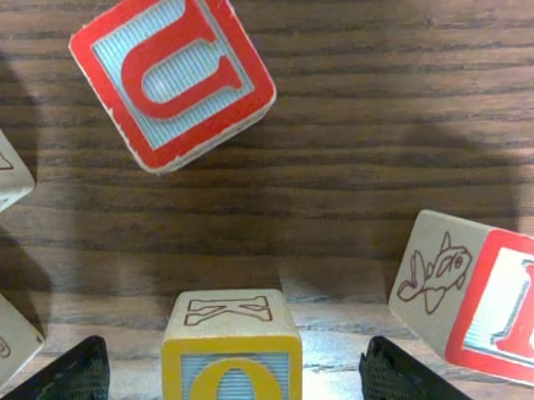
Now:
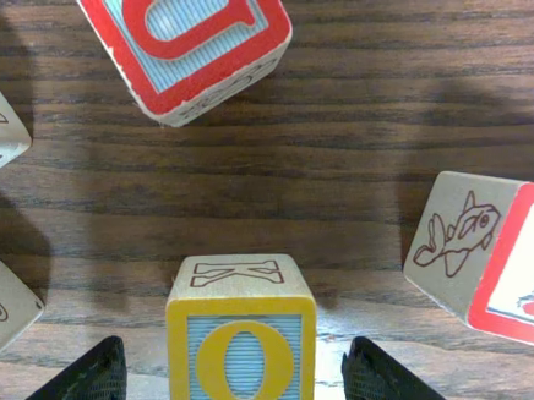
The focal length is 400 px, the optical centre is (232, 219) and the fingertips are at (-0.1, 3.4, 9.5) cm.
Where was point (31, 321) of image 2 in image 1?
[31, 354]
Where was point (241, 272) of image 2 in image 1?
[233, 309]
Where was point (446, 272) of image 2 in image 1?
[426, 308]
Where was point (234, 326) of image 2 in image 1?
[225, 363]
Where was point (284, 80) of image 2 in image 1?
[272, 126]
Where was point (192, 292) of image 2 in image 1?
[186, 331]
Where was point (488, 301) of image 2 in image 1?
[463, 338]
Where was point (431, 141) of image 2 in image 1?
[411, 182]
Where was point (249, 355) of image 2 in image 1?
[239, 391]
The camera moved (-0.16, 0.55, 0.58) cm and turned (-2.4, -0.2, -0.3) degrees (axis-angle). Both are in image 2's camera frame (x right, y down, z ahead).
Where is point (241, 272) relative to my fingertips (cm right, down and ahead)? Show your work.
Same point in image 1: (233, 309)
Lens distortion: small
With the camera's turn undone = (233, 309) rotated by (2.4, 0.2, 0.3) degrees = (234, 292)
Disparity in y = 292 - 272 = 20 px
Pixels from centre = 292 - 219 = 73 px
Depth = (focal length * move down - pixels from centre * move ahead) / disparity = (400 * 0.55 - 73 * 0.58) / 20 = (220 - 42.34) / 20 = 177.66 / 20 = 8.9 cm
Right of the camera = (x - centre x) * depth / focal length = (241 - 232) * 8.9 / 400 = 0.2 cm
Down from the camera = (y - centre y) * depth / focal length = (272 - 219) * 8.9 / 400 = 1.2 cm
Offset = (right, down, depth) - fingertips = (0.2, 1.2, 8.9) - (-0.1, 3.4, 9.5) = (0.3, -2.2, -0.6) cm
If I closed now, would that point be between the fingertips? no
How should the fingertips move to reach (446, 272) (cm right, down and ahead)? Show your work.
Same point in image 1: (426, 308)
Lens distortion: small
With the camera's turn undone = (426, 308) rotated by (2.4, 0.2, 0.3) degrees = (426, 292)
Disparity in x = 426 - 446 = -20 px
Pixels from centre = 426 - 232 = 194 px
Depth = (focal length * move right - pixels from centre * move ahead) / disparity = (400 * (-0.16) - 194 * 0.58) / (-20) = (-64 - 112.52) / (-20) = -176.52 / (-20) = 8.8 cm
Right of the camera = (x - centre x) * depth / focal length = (446 - 232) * 8.8 / 400 = 4.7 cm
Down from the camera = (y - centre y) * depth / focal length = (272 - 219) * 8.8 / 400 = 1.2 cm
Offset = (right, down, depth) - fingertips = (4.7, 1.2, 8.8) - (-0.1, 3.4, 9.5) = (4.8, -2.2, -0.7) cm
If I closed now, would that point be between the fingertips? no
